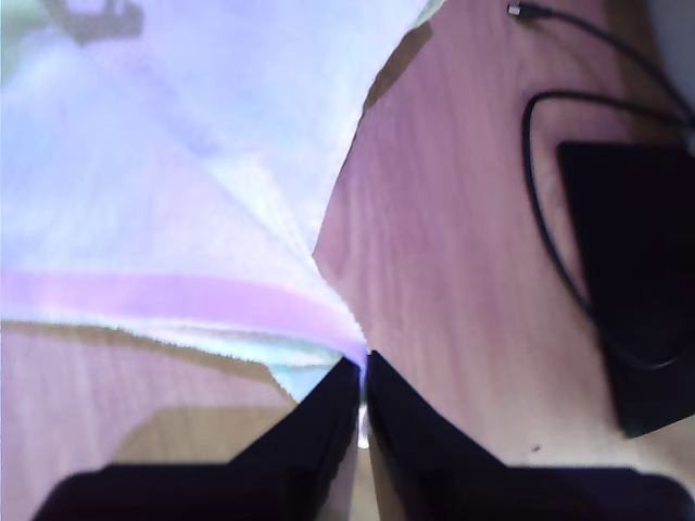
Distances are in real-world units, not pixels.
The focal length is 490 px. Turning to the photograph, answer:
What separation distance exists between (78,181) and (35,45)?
52mm

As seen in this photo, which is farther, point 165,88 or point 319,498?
point 165,88

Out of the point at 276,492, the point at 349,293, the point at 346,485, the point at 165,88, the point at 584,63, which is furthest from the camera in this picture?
the point at 584,63

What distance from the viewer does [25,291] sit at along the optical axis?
0.16 m

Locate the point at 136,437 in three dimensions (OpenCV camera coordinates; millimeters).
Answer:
(-76, 61, 172)

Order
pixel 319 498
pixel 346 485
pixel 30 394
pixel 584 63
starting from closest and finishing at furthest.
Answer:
pixel 319 498 → pixel 346 485 → pixel 30 394 → pixel 584 63

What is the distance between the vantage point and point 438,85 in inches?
10.60

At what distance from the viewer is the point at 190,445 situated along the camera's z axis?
180mm

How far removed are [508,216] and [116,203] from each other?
19.8 cm

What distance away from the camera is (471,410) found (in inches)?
9.42

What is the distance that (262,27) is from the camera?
217mm

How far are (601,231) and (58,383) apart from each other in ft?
0.95

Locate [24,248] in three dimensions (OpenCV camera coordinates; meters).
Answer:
(-0.108, -0.005, 0.161)

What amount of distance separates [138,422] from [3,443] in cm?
4.0

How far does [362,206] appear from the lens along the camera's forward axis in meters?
0.23

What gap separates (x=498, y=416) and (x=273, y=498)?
0.22 metres

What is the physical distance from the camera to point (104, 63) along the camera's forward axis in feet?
0.60

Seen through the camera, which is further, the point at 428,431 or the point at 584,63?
the point at 584,63

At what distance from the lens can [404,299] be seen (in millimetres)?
233

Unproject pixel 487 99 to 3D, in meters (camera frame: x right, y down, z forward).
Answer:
(0.076, -0.095, 0.285)

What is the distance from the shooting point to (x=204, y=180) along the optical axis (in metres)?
0.19

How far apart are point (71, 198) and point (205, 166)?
0.154 feet

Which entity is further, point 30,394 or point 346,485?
point 30,394
